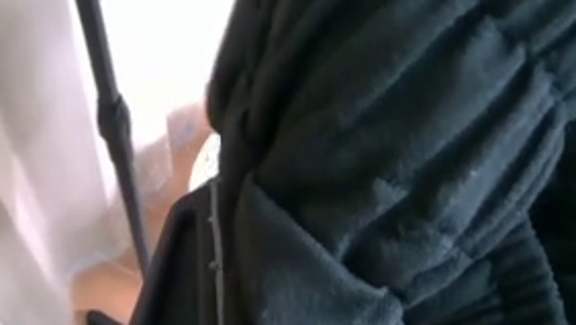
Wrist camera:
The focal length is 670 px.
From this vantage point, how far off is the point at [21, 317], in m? ~1.286 meters
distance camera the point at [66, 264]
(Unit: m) ~1.382 meters
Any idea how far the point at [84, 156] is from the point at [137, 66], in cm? ~20.0 centimeters
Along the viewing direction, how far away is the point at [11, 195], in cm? ~101.7 centimeters
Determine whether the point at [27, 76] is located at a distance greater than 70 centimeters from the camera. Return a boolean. True
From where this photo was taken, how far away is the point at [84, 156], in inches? ~48.0 inches
